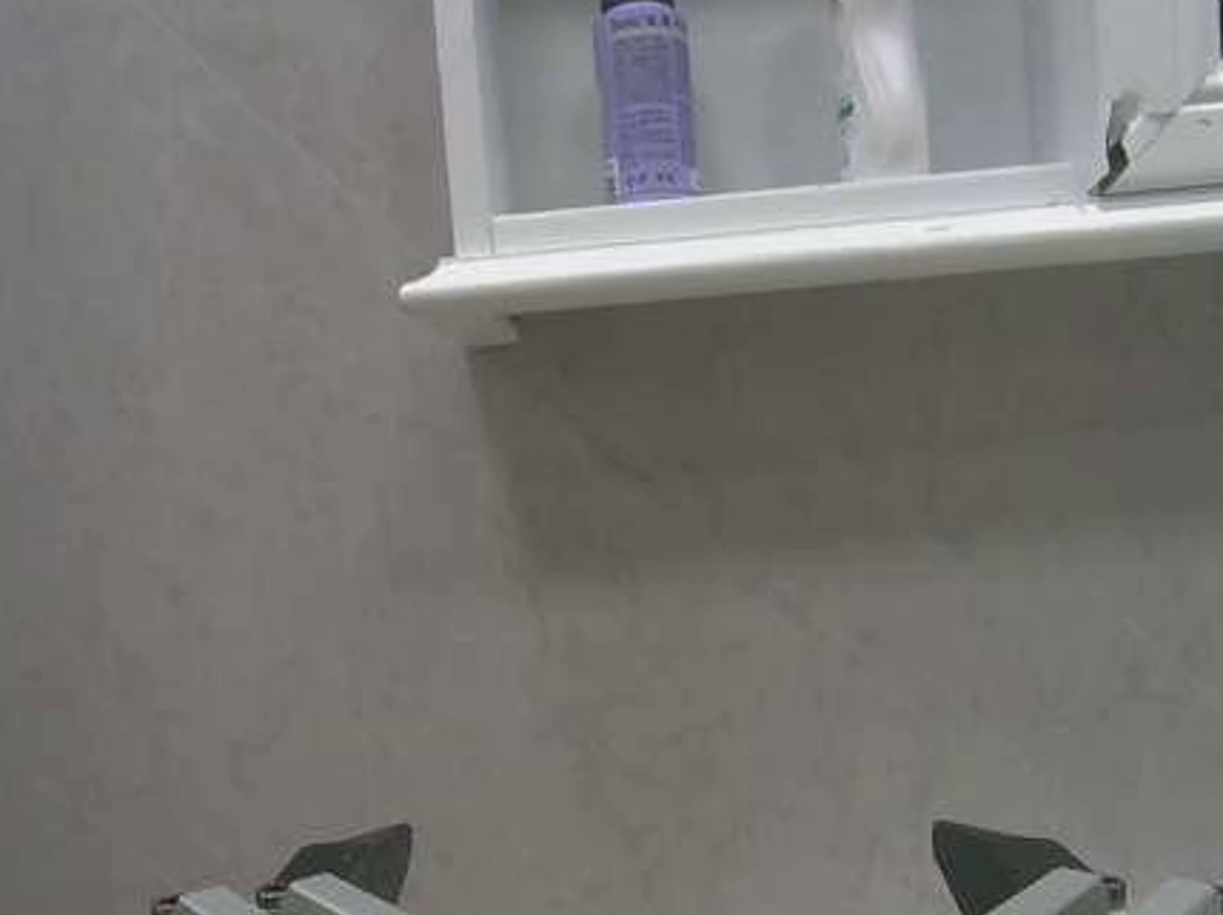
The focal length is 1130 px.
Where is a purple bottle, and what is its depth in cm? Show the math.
Pixel: (642, 32)
Edge pixels: (600, 75), (688, 68)
Span in pixels = sqrt((688 - 600)**2 + (75 - 68)**2) = 88 px
Physical span ~ 4.0 cm
Depth = focal length * physical span / span in pixels = 1130 * 4.0 / 88 = 51.4 cm
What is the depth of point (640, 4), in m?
0.508
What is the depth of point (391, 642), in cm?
62.4
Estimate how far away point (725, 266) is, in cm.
46.8
